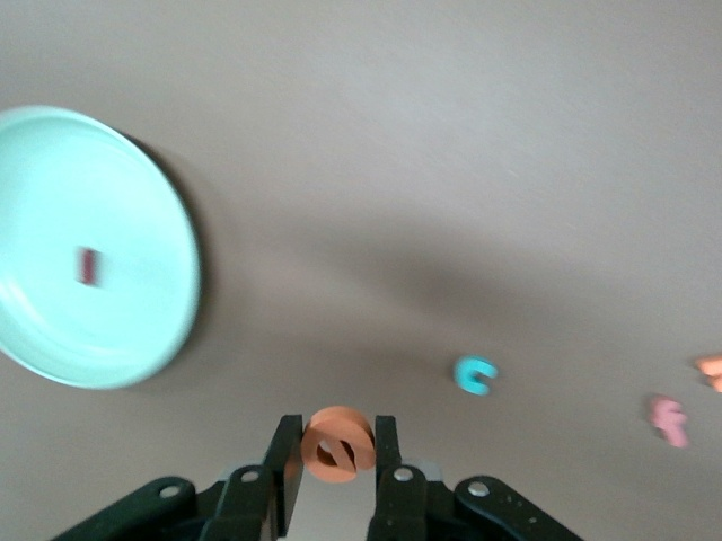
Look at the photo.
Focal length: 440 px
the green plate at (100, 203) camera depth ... 31 cm
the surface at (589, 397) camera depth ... 29 cm
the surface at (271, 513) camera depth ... 11 cm
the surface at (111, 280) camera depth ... 33 cm
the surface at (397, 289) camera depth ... 30 cm
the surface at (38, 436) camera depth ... 38 cm
